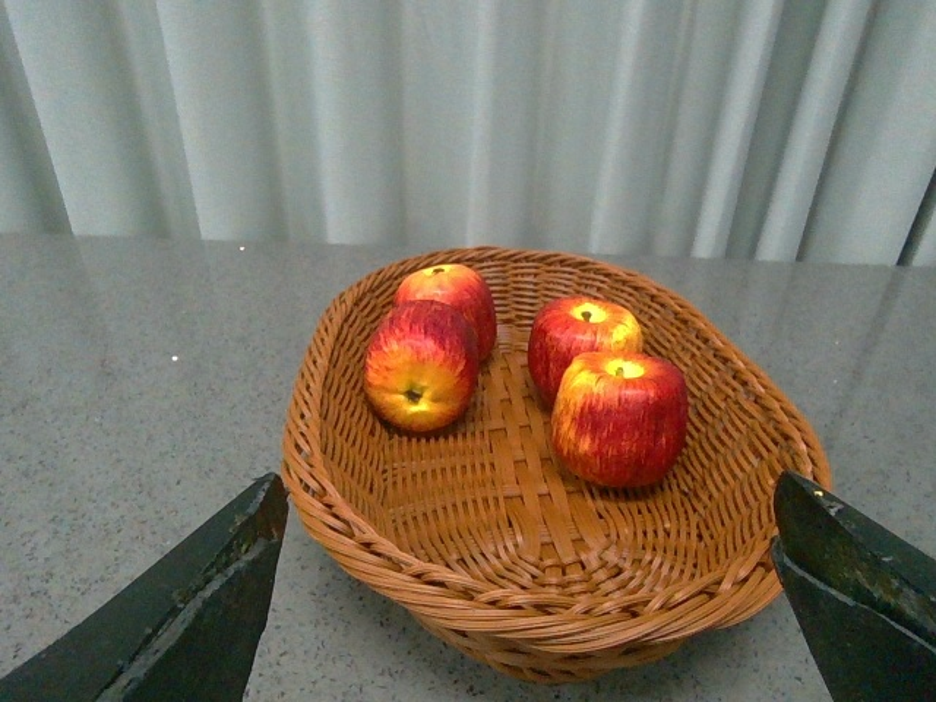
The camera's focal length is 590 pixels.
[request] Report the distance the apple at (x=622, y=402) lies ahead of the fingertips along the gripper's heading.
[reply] about 5.8 inches
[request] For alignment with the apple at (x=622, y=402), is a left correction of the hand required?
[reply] no
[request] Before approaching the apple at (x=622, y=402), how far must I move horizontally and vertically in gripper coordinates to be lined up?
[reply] 2.5 inches right, then 3.3 inches down
